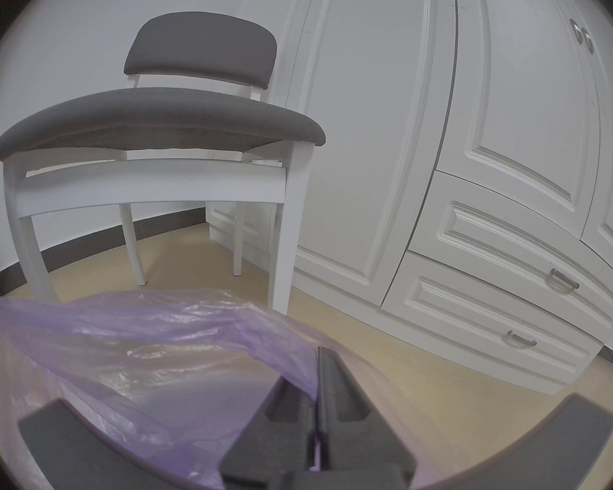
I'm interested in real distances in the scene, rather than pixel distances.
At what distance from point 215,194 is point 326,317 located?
0.464m

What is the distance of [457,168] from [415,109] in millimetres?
148

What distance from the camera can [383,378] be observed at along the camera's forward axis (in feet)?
1.150

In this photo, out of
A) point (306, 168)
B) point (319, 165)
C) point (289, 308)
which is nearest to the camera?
point (306, 168)

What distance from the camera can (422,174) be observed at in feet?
1.093

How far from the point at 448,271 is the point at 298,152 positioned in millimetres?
396

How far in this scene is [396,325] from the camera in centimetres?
46.0

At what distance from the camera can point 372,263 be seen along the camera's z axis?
0.446 metres

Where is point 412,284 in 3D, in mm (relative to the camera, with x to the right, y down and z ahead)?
(255, 93, 403)

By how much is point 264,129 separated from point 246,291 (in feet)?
1.672

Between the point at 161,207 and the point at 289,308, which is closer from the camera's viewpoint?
the point at 289,308

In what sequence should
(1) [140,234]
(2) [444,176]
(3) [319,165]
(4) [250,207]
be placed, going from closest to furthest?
1. (2) [444,176]
2. (3) [319,165]
3. (4) [250,207]
4. (1) [140,234]

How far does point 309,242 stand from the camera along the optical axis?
53.2 cm

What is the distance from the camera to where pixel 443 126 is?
0.925ft

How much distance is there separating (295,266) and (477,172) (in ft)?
1.724

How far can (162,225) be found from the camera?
791mm

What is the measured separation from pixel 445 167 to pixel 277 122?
0.345m

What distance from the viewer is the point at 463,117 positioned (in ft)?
0.833

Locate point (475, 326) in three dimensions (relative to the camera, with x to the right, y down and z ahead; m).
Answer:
(0.418, 0.199, 0.334)

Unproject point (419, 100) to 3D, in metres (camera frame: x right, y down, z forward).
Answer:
(0.229, -0.301, 0.289)

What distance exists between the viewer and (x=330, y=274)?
52.1 centimetres

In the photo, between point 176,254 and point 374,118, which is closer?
point 374,118

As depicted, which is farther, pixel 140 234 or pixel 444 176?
pixel 140 234
